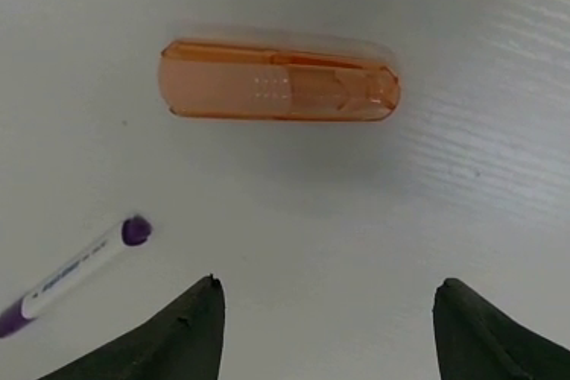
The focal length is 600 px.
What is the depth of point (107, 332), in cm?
30.7
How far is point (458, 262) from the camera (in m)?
0.25
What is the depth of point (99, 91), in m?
0.23
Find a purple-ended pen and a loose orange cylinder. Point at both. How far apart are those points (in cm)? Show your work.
Purple-ended pen: at (70, 277), depth ≈ 28.1 cm
Loose orange cylinder: at (278, 82), depth ≈ 20.5 cm
Offset across the image ≈ 13.1 cm
Depth offset = 28.1 - 20.5 = 7.6 cm
Straight-line distance = sqrt(offset across the image^2 + depth offset^2) = sqrt(13.1^2 + 7.6^2) = 15.1 cm
